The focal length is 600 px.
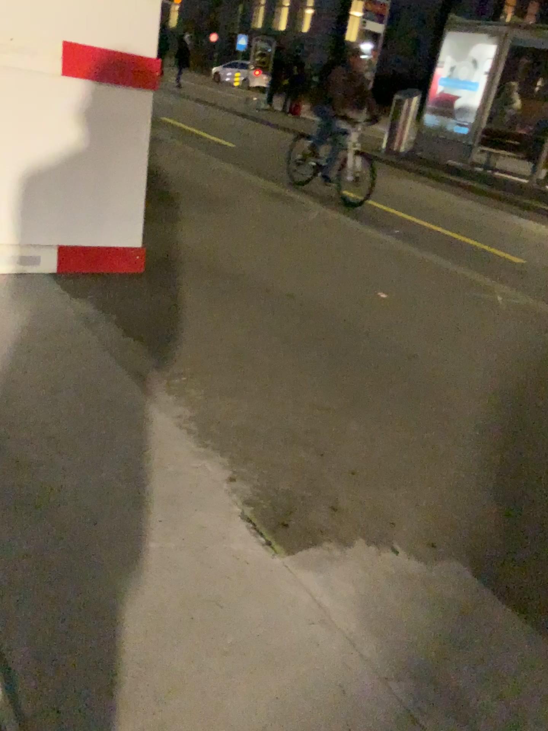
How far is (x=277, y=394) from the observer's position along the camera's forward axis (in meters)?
2.46

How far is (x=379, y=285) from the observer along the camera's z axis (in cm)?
428

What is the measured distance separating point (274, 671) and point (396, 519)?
709mm

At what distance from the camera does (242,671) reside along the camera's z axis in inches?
49.9

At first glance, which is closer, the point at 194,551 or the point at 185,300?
the point at 194,551

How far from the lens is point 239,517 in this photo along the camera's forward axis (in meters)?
1.72

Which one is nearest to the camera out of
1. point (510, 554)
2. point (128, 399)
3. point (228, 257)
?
point (510, 554)

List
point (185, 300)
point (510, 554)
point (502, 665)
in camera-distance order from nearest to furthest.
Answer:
1. point (502, 665)
2. point (510, 554)
3. point (185, 300)

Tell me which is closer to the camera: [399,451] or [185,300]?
[399,451]

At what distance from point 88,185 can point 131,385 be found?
54.5 inches

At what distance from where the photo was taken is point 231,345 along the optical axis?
9.20 ft

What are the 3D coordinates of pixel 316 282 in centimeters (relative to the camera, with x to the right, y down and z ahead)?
(29, -50, 400)

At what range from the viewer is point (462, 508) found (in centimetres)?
199

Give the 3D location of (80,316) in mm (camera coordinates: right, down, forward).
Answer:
(-893, -187, 2787)

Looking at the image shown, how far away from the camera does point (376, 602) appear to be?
152 centimetres

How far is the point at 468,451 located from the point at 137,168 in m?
2.21

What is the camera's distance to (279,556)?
1.60m

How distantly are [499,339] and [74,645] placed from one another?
3.11m

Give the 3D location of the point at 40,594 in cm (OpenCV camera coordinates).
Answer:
(-52, 52, 134)

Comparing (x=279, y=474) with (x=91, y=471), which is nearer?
(x=91, y=471)

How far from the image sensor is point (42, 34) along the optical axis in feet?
9.02

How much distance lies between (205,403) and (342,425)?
1.75 feet

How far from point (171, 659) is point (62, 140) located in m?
2.53
